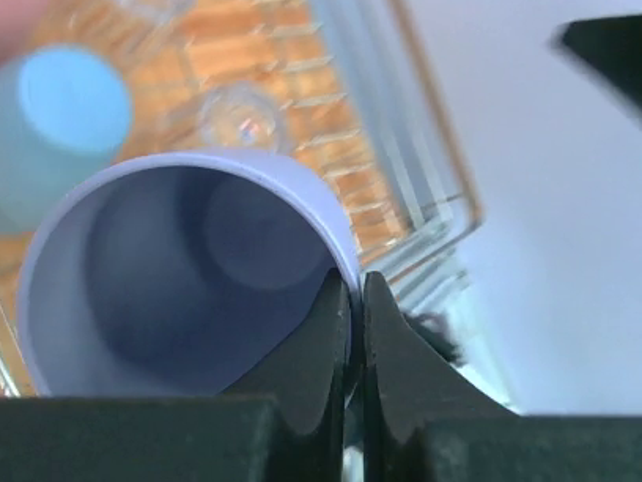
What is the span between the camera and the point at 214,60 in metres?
0.520

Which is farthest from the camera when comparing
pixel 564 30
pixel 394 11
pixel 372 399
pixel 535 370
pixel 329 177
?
pixel 535 370

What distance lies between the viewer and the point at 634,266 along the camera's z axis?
22.80 inches

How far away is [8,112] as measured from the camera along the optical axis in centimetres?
26.9

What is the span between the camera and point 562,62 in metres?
0.544

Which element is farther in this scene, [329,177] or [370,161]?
[370,161]

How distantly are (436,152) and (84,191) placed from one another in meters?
0.519

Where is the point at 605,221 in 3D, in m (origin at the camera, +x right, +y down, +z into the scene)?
(0.276, -0.019, 0.578)

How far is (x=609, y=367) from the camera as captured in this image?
0.632 meters

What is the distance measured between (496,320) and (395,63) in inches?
12.09

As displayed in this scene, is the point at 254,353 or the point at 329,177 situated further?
the point at 329,177

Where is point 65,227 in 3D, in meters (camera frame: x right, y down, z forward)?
(-0.056, -0.003, 0.139)

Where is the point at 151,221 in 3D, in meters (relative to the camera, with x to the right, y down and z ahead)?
(-0.049, -0.006, 0.181)

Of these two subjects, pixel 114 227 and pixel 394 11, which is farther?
pixel 394 11

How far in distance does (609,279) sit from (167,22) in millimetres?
480

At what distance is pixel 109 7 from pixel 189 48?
6.75 inches

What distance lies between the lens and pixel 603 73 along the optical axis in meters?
0.241

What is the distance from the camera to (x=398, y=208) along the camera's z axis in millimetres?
635

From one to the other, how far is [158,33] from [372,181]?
31.3cm

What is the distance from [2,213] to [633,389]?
60.1cm

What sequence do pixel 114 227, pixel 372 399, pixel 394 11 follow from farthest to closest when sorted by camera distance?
1. pixel 394 11
2. pixel 114 227
3. pixel 372 399

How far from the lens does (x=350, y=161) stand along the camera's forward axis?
61.3 cm

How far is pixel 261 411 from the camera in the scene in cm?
3.5
